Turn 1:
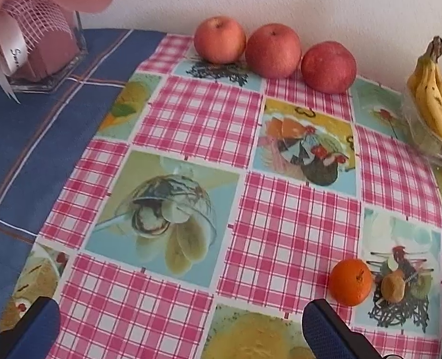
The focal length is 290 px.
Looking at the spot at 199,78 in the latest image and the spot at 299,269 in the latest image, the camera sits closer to the spot at 299,269 in the latest image.
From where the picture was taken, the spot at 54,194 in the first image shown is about 25.3 centimetres away.
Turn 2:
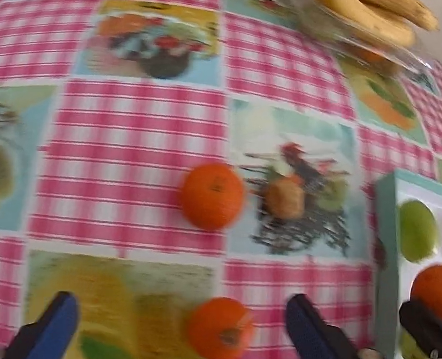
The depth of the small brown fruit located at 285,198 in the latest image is 17.7 centimetres.
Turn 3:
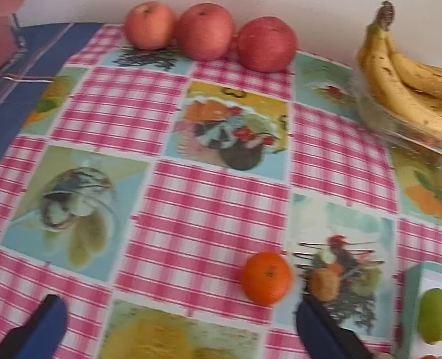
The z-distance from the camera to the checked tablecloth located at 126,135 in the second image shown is 18.6 centimetres.
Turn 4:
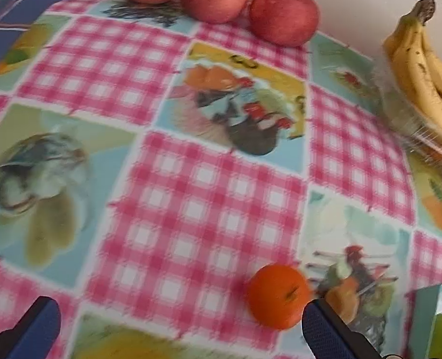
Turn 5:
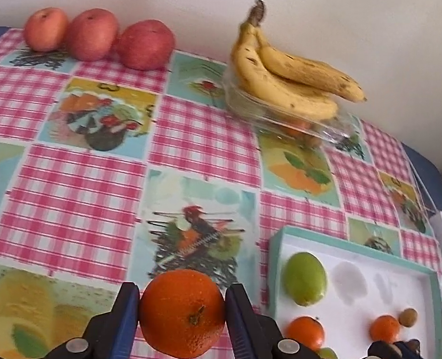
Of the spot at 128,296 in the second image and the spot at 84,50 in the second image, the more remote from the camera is the spot at 84,50 in the second image.
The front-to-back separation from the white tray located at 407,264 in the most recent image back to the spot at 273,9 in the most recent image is 7.5 centimetres.
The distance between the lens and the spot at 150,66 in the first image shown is 37.0 centimetres.
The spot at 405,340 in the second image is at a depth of 16.6 centimetres.
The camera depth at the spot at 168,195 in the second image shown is 17.7 centimetres.
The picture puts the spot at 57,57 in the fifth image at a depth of 34.3 centimetres.
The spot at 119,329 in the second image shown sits 13.9 centimetres from the camera.
